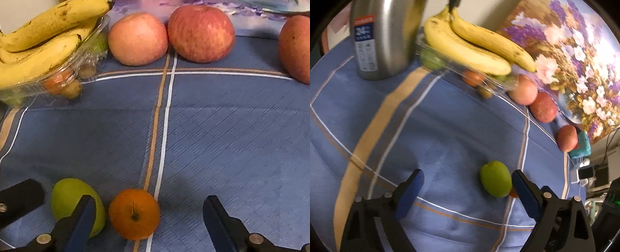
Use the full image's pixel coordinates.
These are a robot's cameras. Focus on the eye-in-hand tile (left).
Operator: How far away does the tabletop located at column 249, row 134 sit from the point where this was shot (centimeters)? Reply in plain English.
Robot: The estimated depth of the tabletop located at column 249, row 134 from the camera is 16.8 centimeters.
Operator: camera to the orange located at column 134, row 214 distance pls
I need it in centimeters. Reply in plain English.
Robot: The z-distance from the camera to the orange located at column 134, row 214 is 12.5 centimeters.
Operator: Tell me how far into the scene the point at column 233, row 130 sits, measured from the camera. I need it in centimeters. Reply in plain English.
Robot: The point at column 233, row 130 appears at a camera distance of 17.3 centimeters.
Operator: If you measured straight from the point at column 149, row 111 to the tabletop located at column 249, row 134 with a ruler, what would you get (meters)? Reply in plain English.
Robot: The direct distance between the point at column 149, row 111 and the tabletop located at column 249, row 134 works out to 0.098 meters.
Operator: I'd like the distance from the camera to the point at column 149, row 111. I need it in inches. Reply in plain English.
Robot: Looking through the camera, the point at column 149, row 111 is about 8.0 inches away.
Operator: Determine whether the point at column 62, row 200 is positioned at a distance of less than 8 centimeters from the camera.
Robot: no
